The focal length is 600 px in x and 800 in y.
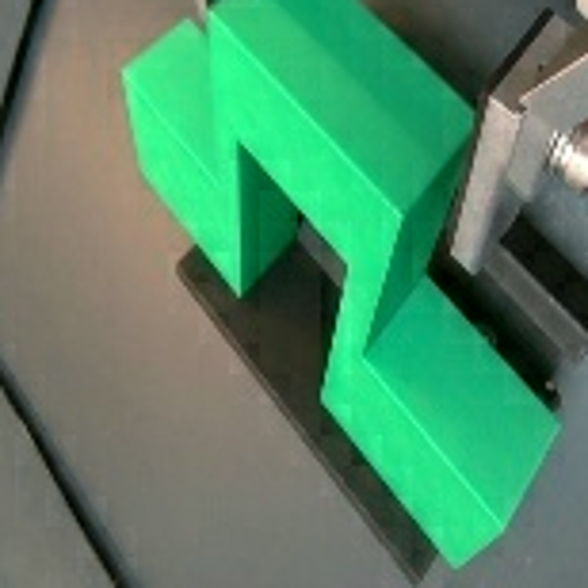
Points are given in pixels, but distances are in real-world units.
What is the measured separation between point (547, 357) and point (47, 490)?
26.2 centimetres

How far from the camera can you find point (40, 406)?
13.46 inches

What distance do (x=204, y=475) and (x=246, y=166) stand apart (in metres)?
0.146

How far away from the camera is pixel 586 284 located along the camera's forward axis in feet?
0.606

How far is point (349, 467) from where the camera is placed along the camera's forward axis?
0.205 metres

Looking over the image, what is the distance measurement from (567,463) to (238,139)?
137 millimetres

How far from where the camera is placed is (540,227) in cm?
19.7

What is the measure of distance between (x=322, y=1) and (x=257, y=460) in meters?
0.168

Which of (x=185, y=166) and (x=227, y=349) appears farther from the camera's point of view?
(x=227, y=349)

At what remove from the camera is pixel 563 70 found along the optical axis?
9.3 centimetres

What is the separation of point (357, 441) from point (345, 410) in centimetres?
1.1

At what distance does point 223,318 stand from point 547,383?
4.50 inches

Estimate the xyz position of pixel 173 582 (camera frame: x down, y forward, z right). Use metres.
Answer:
(0.106, 0.305, -0.059)

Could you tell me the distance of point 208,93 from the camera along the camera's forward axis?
7.90 inches

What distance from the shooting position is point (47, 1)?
0.298m

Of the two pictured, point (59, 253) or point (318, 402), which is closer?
point (318, 402)

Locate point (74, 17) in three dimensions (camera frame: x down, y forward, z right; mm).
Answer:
(-104, 291, -109)

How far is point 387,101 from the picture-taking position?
133 millimetres

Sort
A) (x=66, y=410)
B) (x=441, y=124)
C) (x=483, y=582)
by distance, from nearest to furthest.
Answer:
(x=441, y=124), (x=483, y=582), (x=66, y=410)

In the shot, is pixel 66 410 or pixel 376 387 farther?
pixel 66 410

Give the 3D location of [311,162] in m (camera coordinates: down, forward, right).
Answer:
(-0.023, 0.138, 0.004)

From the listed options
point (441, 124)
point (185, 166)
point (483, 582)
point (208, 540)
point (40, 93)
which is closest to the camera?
point (441, 124)

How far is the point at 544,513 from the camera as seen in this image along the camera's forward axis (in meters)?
0.209
